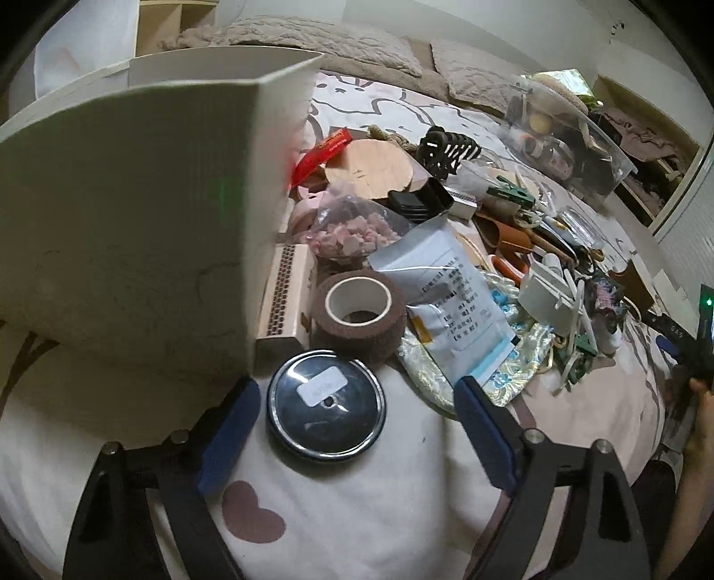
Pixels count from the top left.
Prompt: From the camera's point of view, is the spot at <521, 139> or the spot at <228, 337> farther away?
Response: The spot at <521, 139>.

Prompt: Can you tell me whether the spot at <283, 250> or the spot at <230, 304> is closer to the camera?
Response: The spot at <230, 304>.

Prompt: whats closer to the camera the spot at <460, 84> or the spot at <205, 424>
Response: The spot at <205, 424>.

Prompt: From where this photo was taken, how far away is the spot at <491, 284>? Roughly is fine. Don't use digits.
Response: One hundred sixty-five millimetres.

